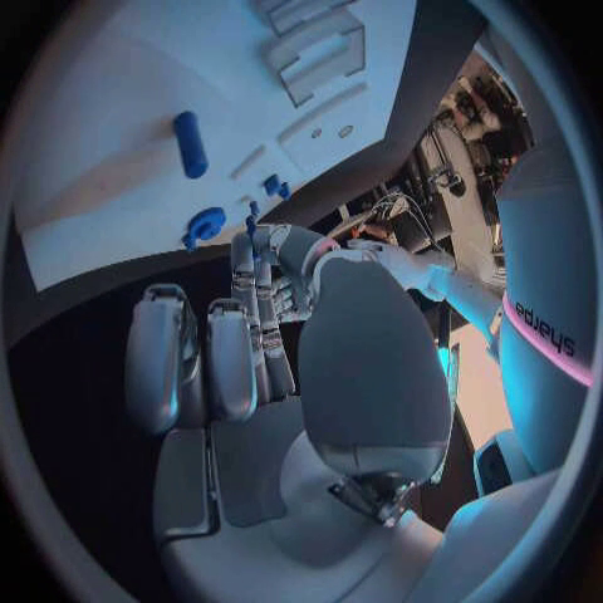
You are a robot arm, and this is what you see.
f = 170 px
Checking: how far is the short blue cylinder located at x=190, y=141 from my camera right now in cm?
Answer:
About 7 centimetres
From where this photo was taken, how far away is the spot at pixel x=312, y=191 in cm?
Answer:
About 37 centimetres
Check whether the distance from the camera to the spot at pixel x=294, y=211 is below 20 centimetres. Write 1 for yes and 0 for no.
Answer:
0
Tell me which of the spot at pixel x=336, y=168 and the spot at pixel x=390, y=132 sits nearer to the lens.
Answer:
The spot at pixel x=390, y=132
